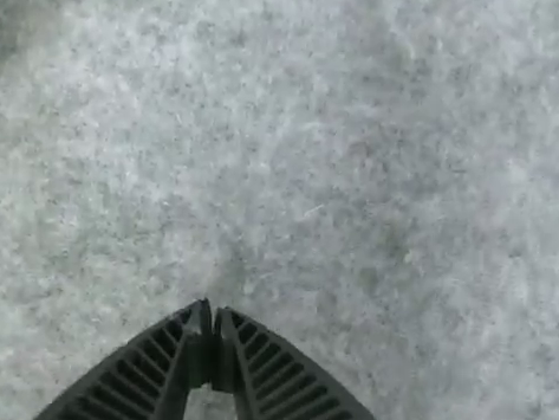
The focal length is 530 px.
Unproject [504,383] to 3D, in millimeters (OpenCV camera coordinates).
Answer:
(66, 52, 160)

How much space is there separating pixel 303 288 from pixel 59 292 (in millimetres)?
68

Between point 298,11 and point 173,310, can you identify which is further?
point 298,11

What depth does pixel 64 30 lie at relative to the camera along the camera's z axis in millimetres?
157

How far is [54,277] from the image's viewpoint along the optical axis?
14.3 cm

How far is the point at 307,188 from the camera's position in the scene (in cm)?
16.1

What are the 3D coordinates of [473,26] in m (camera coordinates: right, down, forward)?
(0.063, -0.060, 0.181)

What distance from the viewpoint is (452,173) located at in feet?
0.561

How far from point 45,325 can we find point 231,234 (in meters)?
0.056

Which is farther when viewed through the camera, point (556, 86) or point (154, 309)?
point (556, 86)

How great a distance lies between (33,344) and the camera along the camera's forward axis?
13.8cm

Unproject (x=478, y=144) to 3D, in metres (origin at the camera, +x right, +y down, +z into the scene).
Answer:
(0.063, -0.021, 0.175)

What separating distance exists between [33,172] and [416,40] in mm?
124

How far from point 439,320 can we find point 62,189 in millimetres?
116

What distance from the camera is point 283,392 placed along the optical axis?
9.9 centimetres

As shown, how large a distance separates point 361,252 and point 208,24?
3.29 inches

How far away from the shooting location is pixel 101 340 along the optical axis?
14.2 cm

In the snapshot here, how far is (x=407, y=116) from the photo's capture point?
0.172 metres

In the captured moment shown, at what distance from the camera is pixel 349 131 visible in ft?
0.550

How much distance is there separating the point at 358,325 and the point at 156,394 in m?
0.073

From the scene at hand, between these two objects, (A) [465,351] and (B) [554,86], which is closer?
(A) [465,351]
